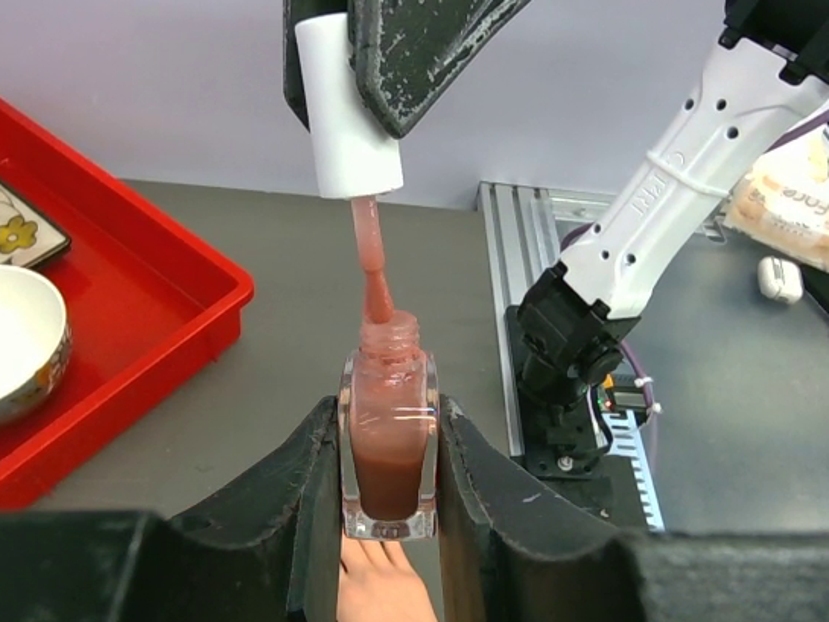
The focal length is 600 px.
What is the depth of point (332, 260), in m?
0.67
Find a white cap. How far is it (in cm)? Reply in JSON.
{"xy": [346, 114], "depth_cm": 10.2}
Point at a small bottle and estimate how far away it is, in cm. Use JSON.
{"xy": [388, 441], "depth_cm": 11.5}
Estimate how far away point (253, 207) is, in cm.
71.5
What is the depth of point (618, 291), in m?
0.44
